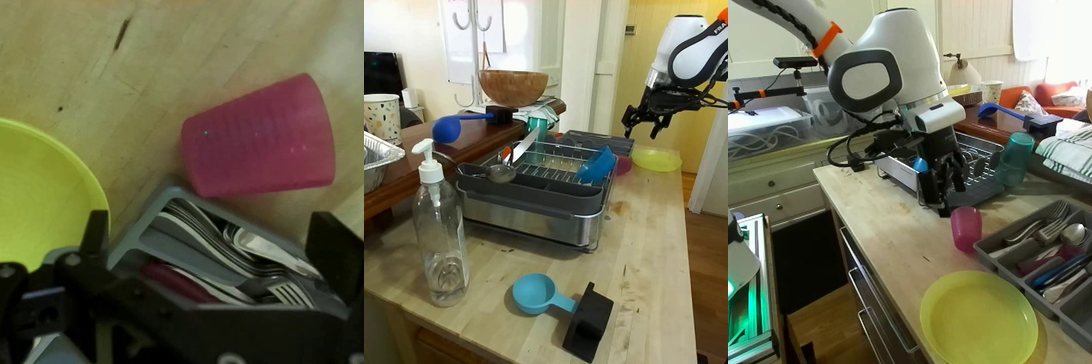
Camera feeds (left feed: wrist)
<question>Length of the purple cup seen at <260, 139>, in inches?</question>
<answer>3.4 inches</answer>
<question>Is the purple cup seen at <260, 139> small enough across to fit a 1 inch opening? Return a boolean.</question>
<answer>false</answer>
<question>distance from camera to the purple cup seen at <260, 139>, in inches?</question>
<answer>7.8 inches</answer>
